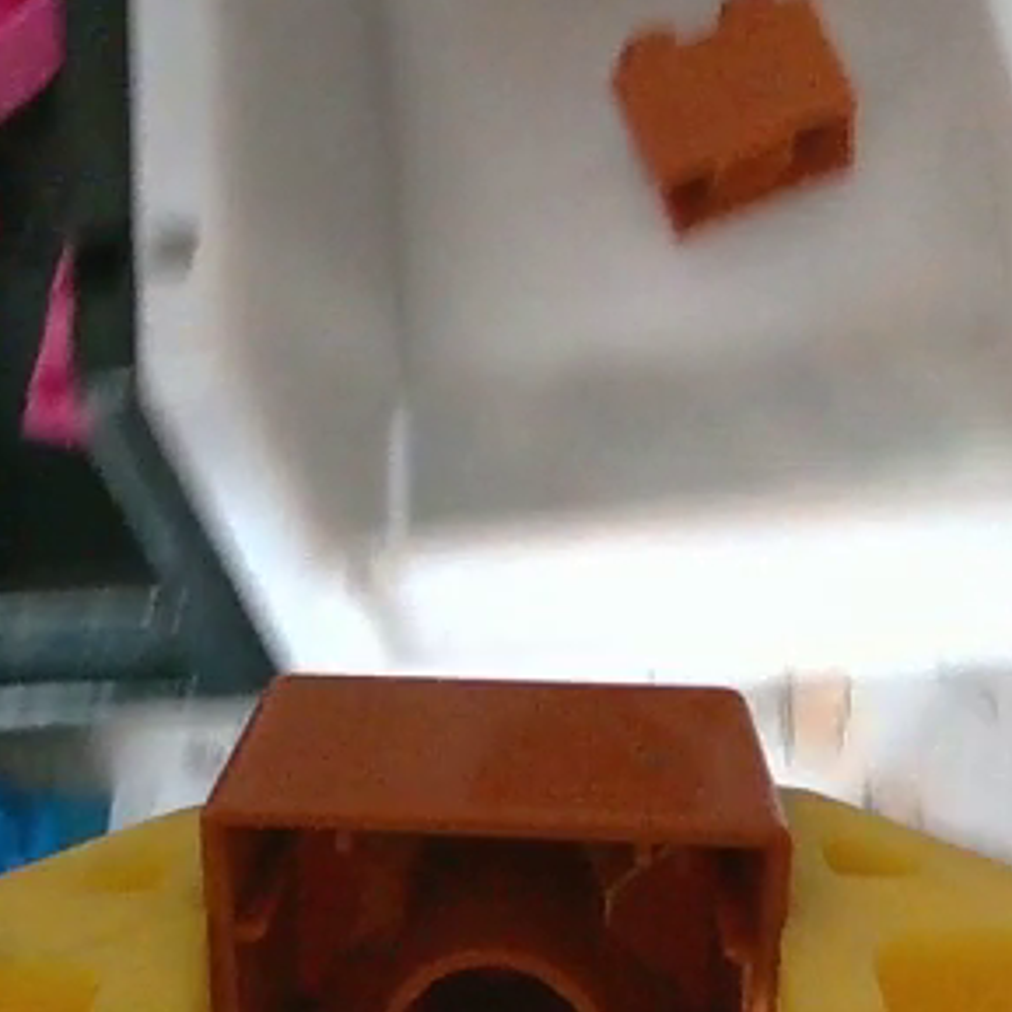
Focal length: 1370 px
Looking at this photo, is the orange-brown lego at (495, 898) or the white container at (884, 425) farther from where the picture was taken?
the white container
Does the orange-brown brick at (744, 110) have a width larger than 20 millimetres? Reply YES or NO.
YES
